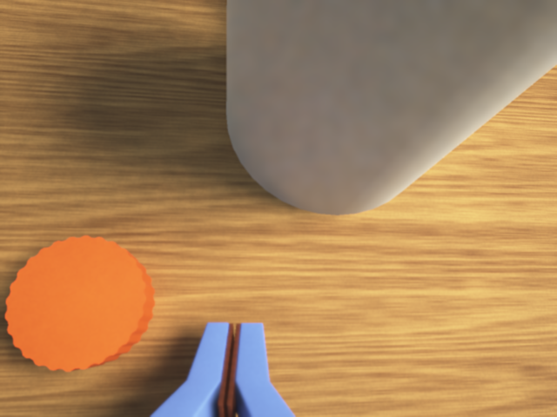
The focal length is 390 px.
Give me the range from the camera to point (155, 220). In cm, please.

12cm

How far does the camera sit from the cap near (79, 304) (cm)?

10cm

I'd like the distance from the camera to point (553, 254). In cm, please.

14cm

